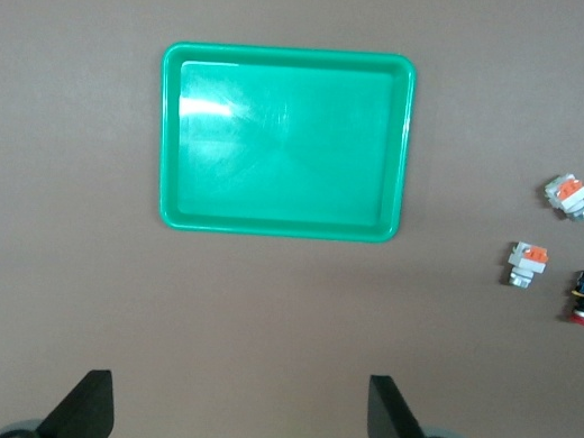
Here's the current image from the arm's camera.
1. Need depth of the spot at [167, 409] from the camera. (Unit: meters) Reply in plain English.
Its depth is about 0.682 m.
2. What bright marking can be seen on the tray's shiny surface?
A white glare of reflected light
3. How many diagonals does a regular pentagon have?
Five diagonals
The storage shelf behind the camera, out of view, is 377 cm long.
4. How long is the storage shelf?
377 cm
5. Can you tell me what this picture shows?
An empty green tray lies on a plain grey-brown surface, with a few small white, orange and dark objects at the right and two dark gripper fingers at the bottom edge.
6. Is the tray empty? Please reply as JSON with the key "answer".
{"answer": "yes"}
